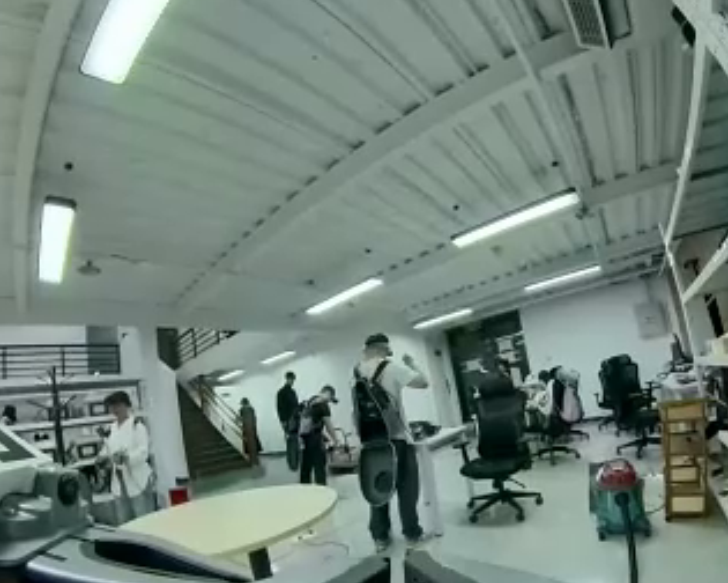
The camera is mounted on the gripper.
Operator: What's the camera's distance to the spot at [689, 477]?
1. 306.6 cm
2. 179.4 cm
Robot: 2. 179.4 cm
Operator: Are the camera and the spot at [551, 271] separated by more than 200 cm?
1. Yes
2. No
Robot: 1. Yes
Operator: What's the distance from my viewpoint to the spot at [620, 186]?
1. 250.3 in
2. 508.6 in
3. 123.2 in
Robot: 3. 123.2 in
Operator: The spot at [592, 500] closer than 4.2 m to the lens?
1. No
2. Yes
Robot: 2. Yes
